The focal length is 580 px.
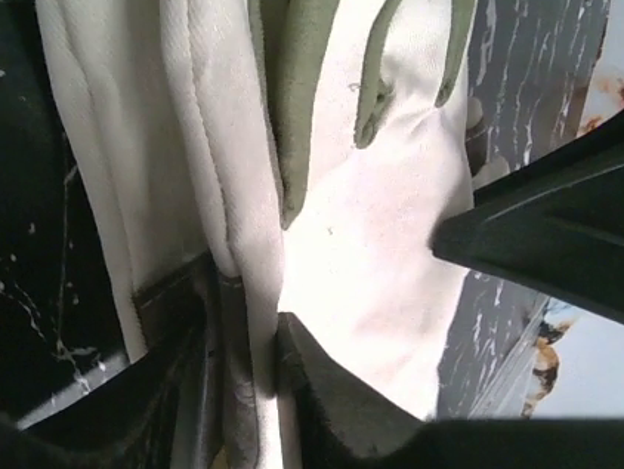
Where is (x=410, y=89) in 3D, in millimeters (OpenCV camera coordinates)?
(26, -39, 162)

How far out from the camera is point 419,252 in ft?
0.673

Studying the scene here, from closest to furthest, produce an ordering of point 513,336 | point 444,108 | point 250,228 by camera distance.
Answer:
1. point 250,228
2. point 444,108
3. point 513,336

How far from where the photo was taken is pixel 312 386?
0.092 m

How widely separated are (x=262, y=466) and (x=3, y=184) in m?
0.105

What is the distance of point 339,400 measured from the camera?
87mm

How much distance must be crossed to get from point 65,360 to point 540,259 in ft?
0.500

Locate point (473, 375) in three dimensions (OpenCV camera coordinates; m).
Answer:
(0.128, 0.113, 0.478)

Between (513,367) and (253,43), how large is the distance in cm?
58.1

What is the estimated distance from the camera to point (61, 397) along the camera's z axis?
125 mm

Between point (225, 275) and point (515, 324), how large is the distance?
0.475m

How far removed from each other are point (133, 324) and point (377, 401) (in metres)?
0.064

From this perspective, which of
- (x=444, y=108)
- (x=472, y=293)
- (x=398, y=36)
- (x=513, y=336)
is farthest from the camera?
(x=513, y=336)

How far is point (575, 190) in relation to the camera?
0.194 metres

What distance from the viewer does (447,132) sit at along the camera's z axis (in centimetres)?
18.9

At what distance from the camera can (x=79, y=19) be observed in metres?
0.092

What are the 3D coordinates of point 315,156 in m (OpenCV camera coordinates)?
(0.001, -0.019, 0.142)

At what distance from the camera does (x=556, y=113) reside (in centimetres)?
39.8

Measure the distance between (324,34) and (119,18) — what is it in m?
0.046

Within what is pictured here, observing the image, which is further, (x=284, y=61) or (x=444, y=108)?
(x=444, y=108)

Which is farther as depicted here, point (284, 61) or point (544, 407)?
point (544, 407)

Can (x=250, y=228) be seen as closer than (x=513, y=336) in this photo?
Yes

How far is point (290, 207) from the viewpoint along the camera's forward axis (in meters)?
0.138
